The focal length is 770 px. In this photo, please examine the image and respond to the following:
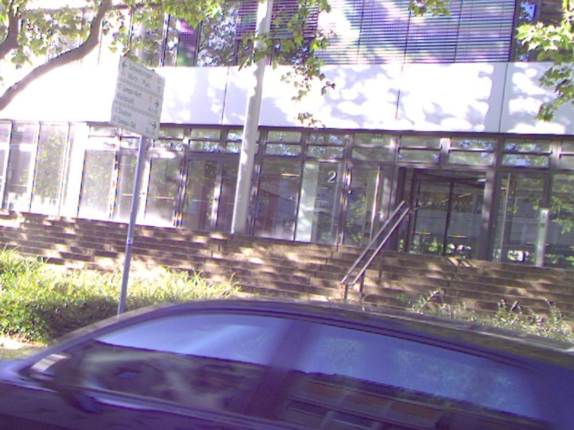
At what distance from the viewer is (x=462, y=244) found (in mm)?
67169

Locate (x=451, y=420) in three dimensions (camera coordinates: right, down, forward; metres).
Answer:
(0.77, 0.96, 3.96)

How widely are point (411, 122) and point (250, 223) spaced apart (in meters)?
5.09

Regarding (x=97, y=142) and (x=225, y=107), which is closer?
(x=225, y=107)

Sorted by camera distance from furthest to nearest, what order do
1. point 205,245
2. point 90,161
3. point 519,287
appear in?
point 90,161 → point 205,245 → point 519,287

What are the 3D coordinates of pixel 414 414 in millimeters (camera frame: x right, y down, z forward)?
(636, 994, 4192)

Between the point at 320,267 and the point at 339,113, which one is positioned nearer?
the point at 320,267

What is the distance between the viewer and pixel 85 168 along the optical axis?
2515 centimetres

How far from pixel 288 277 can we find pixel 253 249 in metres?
1.97

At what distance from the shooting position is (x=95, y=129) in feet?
83.7

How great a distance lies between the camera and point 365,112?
21938mm

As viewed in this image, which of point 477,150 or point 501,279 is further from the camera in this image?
point 477,150

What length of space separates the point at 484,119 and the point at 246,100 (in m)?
6.45

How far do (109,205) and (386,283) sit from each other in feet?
43.1

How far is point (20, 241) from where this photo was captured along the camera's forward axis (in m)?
18.6

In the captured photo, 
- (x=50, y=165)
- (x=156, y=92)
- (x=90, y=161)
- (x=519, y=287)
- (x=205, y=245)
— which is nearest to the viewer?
(x=156, y=92)

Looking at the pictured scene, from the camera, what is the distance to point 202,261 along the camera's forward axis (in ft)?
56.3

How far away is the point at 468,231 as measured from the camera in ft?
182

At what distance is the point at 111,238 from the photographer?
18.7 metres

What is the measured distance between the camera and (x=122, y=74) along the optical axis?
8574 mm

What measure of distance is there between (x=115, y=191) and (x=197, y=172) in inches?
335

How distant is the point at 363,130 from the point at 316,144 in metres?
1.42

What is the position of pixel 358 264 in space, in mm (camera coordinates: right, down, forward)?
(1400, 994, 16710)
